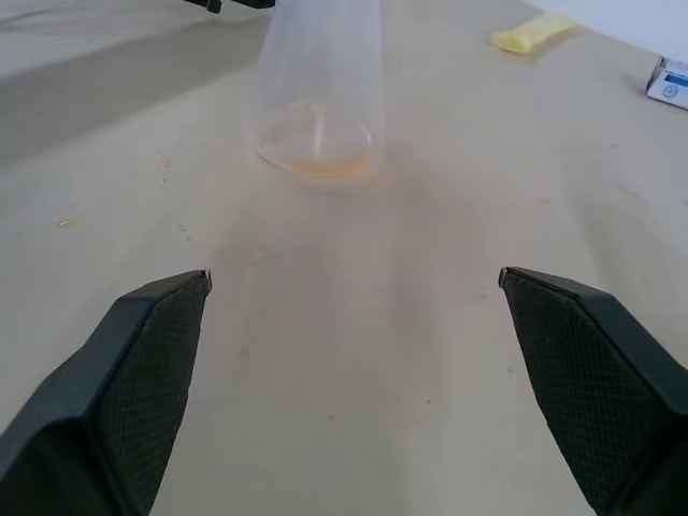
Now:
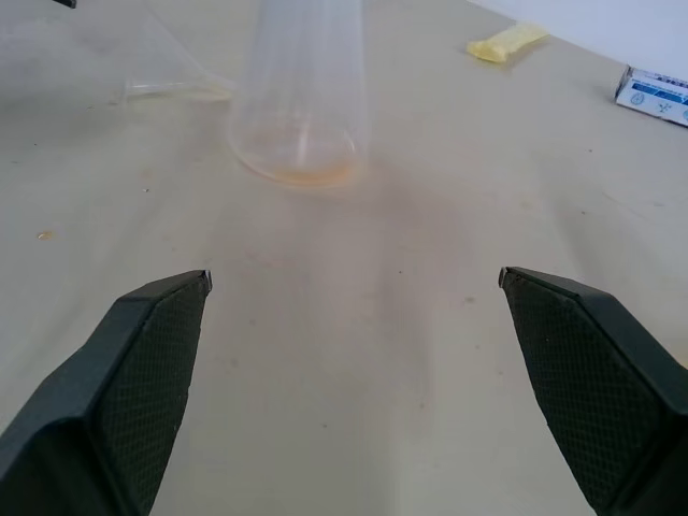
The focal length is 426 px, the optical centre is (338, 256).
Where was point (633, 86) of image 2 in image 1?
[666, 78]
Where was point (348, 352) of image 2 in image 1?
[356, 346]
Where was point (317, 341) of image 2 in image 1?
[326, 335]
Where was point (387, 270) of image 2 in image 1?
[399, 265]
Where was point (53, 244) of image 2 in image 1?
[73, 233]
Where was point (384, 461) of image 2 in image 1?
[387, 456]
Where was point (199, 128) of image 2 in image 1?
[217, 120]
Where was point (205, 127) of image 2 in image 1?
[223, 119]
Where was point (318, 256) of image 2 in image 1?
[330, 250]
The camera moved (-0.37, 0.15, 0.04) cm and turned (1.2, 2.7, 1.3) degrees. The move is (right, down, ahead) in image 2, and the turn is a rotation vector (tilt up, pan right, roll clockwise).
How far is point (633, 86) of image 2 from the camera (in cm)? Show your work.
In image 1: (666, 78)
Lens distortion: small
Without the rotation = (666, 78) rotated by (-1.2, -2.7, -1.3) degrees = (629, 87)
Parallax in x = 629 - 633 = -4 px, too small to triangulate
Depth by eye ≈ 44.9 cm
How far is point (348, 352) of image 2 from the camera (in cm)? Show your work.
In image 1: (356, 346)
Lens distortion: small
Without the rotation = (356, 346) rotated by (-1.2, -2.7, -1.3) degrees = (338, 355)
Parallax in x = 338 - 348 = -10 px
Pixels from centre = 338 - 338 = 0 px
Depth = (focal length * move right - pixels from centre * move ahead) / parallax = (426 * (-0.37) - 0 * 0.04) / (-10) = (-157.62 - 0) / (-10) = -157.62 / (-10) = 15.8 cm
